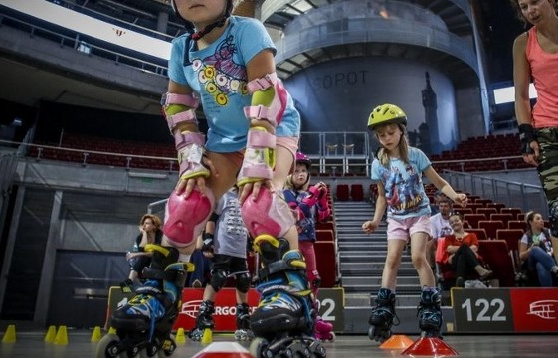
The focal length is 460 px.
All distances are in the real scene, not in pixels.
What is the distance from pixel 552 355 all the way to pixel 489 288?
4134 millimetres

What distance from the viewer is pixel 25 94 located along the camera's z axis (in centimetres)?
2157

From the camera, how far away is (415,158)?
4086 millimetres

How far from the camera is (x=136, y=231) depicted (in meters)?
15.4

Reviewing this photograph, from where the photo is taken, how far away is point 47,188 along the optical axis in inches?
578

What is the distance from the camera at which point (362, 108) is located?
1801 centimetres

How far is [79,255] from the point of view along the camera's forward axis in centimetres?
1511

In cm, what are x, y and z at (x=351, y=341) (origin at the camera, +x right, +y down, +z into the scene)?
(71, 156, 449)

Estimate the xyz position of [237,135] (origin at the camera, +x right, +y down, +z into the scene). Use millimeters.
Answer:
(-215, -233, 2469)

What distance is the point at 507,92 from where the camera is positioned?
26994 mm

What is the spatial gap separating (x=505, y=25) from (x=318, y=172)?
2022 cm

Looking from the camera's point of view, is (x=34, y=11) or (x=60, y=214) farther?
(x=34, y=11)

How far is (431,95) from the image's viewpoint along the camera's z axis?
18348 millimetres

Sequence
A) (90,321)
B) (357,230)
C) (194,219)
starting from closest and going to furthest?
1. (194,219)
2. (357,230)
3. (90,321)

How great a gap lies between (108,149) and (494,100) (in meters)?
22.0

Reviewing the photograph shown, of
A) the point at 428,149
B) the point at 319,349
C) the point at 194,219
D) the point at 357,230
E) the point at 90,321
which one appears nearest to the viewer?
the point at 319,349

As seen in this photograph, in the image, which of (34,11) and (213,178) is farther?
(34,11)

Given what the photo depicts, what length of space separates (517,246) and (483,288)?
2.89 m

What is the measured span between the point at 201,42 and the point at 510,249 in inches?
306

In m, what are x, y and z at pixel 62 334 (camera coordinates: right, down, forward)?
(-1.71, 1.23, 4.03)

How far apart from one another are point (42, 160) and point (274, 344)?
14738 millimetres

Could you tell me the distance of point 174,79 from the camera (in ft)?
8.59

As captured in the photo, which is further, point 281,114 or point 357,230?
point 357,230
